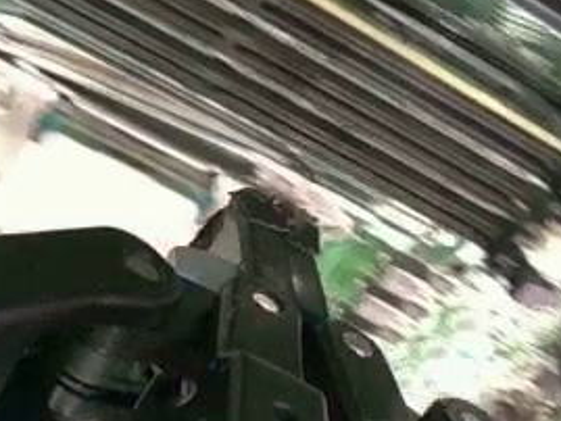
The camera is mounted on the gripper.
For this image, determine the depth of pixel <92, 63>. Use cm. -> 17.3
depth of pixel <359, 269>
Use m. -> 0.200
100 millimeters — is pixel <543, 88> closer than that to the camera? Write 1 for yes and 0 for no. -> 0
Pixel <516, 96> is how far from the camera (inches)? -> 6.6
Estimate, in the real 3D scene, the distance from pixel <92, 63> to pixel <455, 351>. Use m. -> 0.114
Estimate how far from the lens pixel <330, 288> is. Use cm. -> 20.4
